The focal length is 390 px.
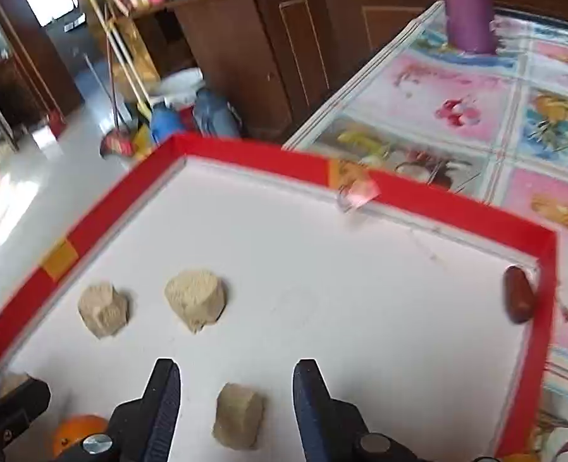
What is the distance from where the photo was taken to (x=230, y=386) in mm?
144

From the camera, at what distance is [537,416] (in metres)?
0.13

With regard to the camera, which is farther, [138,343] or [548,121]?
[548,121]

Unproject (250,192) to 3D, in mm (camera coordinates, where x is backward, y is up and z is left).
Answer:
(-258, 25, 22)

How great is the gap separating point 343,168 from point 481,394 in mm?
138

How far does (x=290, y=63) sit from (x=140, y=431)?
1503mm

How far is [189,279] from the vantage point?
0.19 metres

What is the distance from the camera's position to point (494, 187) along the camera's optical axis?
234 mm

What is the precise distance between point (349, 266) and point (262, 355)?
0.217 feet

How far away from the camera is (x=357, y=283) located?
0.20m

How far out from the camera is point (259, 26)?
1.29 m

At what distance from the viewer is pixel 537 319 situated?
149 millimetres

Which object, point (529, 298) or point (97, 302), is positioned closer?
point (529, 298)

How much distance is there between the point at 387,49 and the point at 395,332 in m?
0.34

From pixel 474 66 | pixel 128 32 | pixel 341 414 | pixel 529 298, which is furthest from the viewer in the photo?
pixel 128 32

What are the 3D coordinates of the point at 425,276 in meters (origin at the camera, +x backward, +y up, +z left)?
(-0.192, -0.022, -0.074)

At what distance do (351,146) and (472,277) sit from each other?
0.14m

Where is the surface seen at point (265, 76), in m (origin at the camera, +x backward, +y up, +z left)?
(-1.458, 0.613, 0.061)

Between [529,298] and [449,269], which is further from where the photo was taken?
[449,269]

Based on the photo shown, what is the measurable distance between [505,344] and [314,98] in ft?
4.90

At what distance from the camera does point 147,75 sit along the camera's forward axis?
189.0cm

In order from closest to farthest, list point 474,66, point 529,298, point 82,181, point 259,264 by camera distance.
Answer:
point 529,298, point 259,264, point 474,66, point 82,181

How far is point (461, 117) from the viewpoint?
0.978 ft
